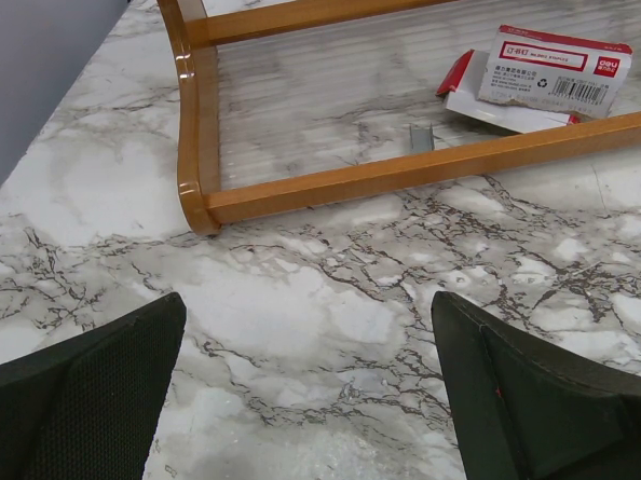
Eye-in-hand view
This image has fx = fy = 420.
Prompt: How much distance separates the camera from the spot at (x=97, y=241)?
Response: 24.6 cm

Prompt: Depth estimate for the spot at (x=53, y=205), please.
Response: 26.6 cm

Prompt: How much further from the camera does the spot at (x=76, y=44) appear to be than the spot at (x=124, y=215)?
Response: 12.6 cm

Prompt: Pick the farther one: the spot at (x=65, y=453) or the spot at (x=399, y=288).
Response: the spot at (x=399, y=288)

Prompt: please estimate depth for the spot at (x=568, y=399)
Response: 6.7 cm

